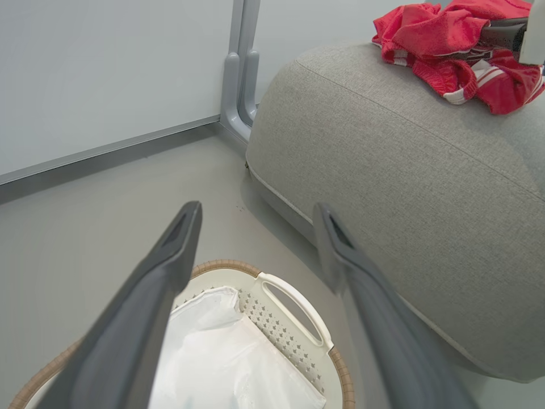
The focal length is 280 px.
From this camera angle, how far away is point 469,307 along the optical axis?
355 mm

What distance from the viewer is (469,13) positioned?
33.7cm

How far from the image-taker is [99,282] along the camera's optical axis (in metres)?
0.43

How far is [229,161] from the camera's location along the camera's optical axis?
2.433ft

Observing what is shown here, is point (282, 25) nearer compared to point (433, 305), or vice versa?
point (433, 305)

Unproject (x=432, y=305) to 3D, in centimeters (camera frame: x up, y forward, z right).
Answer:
(-14.2, 38.8, 22.6)

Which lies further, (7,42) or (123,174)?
(123,174)

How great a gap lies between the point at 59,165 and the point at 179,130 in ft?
0.92

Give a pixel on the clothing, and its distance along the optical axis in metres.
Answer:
[454,56], 0.369 metres

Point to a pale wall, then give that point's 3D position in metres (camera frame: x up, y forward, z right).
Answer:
(28, 86), at (0.196, 0.405, -0.398)

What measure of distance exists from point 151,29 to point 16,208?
1.446ft

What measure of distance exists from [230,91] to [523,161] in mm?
605

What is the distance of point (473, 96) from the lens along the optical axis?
372 millimetres

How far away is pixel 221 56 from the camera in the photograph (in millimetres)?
646

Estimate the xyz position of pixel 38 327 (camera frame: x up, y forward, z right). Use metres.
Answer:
(-0.185, 0.362, -0.351)

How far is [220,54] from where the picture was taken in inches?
25.20

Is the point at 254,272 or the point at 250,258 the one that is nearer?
the point at 254,272

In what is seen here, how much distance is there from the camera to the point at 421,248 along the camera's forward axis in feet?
1.22

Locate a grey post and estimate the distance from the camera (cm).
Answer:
(241,86), 74.5 cm

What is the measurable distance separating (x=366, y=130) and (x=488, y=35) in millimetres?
180
